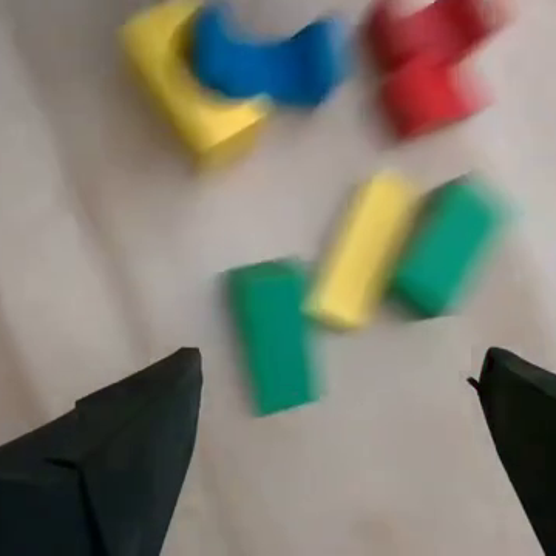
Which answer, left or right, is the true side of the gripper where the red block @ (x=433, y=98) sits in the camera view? right
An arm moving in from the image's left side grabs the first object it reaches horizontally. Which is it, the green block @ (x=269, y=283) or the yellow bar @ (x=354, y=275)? the green block
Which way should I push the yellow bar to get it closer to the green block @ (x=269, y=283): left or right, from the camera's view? left
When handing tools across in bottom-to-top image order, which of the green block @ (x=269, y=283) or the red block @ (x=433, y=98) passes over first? the green block
